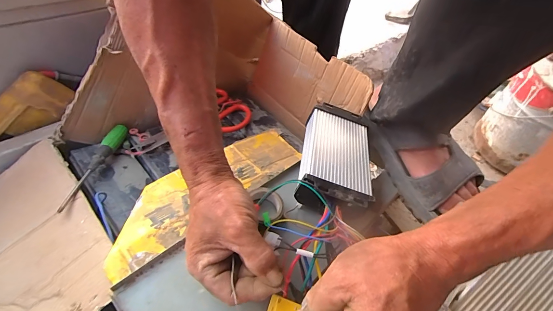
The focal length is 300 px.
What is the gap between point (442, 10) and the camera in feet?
0.874

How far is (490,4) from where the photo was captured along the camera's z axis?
22.4cm

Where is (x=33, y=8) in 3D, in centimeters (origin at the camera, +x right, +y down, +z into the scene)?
(-33.2, -20.2, 40.5)

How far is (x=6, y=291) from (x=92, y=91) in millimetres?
259

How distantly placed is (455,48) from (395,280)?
0.212m

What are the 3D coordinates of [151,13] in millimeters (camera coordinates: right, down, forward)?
(-111, -126, 263)

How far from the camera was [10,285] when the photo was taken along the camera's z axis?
0.308 m

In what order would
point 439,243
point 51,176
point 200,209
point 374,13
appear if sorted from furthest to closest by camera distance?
point 374,13
point 51,176
point 200,209
point 439,243

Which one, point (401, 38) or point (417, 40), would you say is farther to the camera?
point (401, 38)

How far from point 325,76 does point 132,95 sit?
1.022ft

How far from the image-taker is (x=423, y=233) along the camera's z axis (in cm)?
21.8

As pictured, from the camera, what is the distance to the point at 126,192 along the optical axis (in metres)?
0.408

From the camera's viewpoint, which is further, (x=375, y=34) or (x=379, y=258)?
(x=375, y=34)

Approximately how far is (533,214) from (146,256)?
337 mm

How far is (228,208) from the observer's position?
0.854 ft

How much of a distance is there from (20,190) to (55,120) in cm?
12.1

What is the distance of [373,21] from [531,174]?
4.005ft

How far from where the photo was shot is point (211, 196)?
0.269 metres

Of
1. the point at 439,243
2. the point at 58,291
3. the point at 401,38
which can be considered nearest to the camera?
the point at 439,243

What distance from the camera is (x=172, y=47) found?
0.894 feet

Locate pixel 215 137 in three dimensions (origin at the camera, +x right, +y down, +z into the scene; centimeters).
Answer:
(-6.1, -1.8, 29.4)

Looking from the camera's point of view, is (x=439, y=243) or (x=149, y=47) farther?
(x=149, y=47)

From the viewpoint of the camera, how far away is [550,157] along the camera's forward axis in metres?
0.209
